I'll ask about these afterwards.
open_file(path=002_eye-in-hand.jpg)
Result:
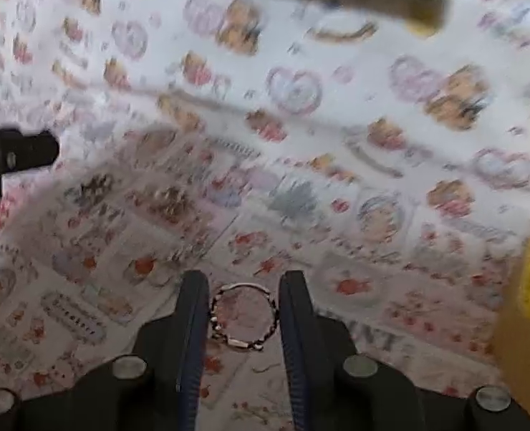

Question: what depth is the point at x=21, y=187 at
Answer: about 28.4 centimetres

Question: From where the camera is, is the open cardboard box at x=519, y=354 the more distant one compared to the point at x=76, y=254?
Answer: no

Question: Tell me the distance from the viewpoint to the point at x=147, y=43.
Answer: about 28.3 centimetres

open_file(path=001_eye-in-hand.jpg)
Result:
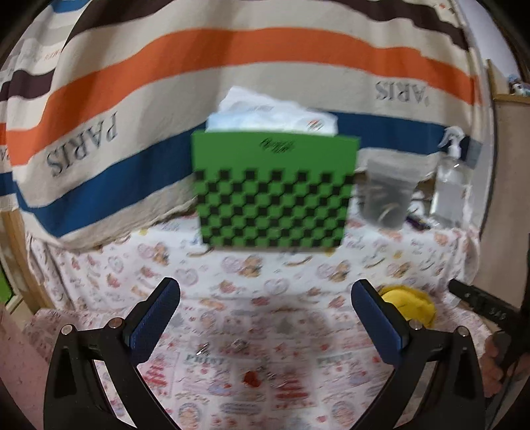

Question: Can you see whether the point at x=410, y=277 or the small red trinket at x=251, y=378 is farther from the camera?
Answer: the point at x=410, y=277

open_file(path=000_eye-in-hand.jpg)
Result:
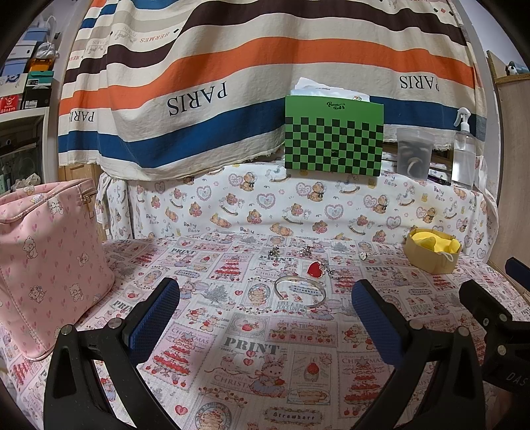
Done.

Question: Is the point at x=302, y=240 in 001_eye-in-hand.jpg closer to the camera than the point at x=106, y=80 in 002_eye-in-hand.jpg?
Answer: yes

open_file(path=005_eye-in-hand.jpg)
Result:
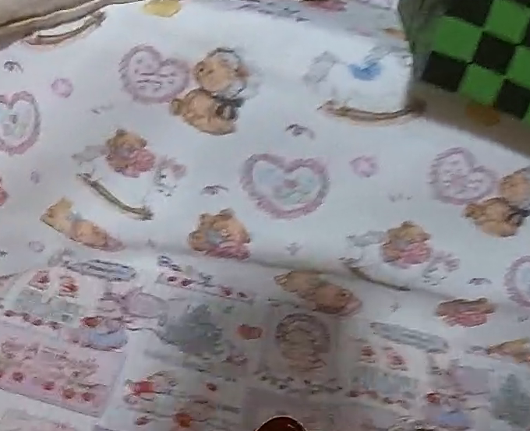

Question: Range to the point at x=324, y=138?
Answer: about 19.1 centimetres

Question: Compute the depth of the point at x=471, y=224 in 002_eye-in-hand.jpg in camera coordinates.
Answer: about 25.3 centimetres

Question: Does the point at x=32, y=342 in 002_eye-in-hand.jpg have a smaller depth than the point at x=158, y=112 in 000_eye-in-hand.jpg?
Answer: yes

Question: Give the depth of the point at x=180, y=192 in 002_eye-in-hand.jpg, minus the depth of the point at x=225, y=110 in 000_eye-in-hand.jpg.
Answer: -5.3 centimetres

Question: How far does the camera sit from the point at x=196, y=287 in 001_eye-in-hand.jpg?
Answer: about 28.2 centimetres

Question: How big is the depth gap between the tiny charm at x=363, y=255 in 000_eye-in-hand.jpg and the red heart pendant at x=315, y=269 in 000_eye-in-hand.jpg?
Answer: about 4.6 centimetres

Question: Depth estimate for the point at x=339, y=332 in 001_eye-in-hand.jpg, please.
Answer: about 26.4 centimetres

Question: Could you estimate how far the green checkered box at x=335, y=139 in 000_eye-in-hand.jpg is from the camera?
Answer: about 30.6 centimetres

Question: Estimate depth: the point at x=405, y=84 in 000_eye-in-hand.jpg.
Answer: about 31.7 centimetres

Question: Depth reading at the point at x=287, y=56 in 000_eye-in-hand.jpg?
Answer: about 31.8 centimetres

